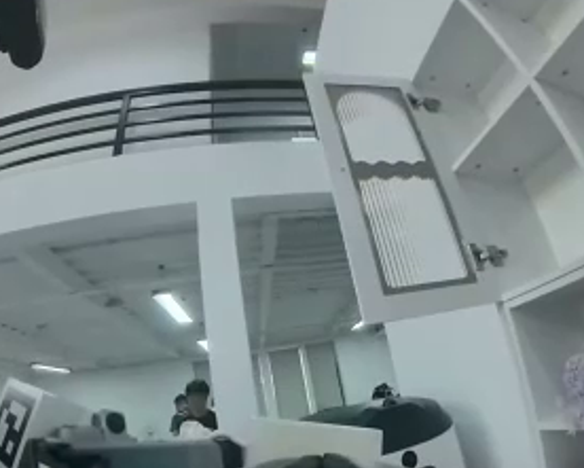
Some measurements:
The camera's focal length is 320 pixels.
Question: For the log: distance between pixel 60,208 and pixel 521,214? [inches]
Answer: 90.4 in or so.

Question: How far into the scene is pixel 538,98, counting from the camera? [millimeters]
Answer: Maybe 495 mm.

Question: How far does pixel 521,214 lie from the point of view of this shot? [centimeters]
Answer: 67.4 cm or so.

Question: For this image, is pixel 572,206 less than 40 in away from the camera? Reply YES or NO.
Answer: YES

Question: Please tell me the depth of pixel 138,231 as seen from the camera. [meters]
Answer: 2.486 m, roughly.

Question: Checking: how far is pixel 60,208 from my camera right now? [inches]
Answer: I'd estimate 71.5 in.

